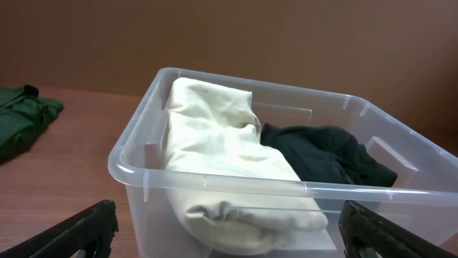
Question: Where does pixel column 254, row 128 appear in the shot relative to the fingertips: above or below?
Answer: In the shot, pixel column 254, row 128 is above the fingertips.

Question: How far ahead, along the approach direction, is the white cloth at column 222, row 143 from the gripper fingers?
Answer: Only counting the approach direction, the white cloth at column 222, row 143 is forward of the fingertip plane by 21.6 cm.

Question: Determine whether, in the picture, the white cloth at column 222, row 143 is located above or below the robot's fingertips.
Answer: The white cloth at column 222, row 143 appears above the robot's fingertips in the picture.

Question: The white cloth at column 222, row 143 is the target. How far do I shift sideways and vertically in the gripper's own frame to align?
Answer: The sideways and vertical offset from the gripper's axis to the white cloth at column 222, row 143 is 0.9 cm to the left and 9.0 cm down.

